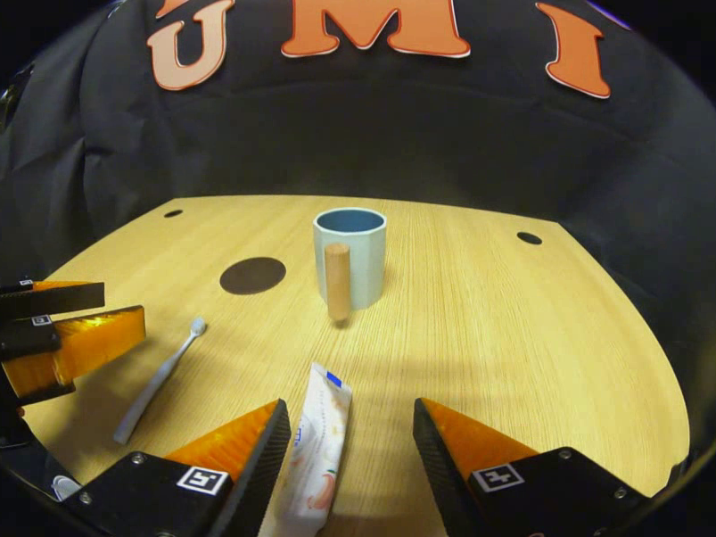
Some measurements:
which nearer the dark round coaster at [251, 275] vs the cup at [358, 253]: cup
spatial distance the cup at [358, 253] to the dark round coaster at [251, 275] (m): 0.168
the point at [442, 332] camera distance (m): 0.261
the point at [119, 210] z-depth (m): 0.584
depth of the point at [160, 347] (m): 0.233
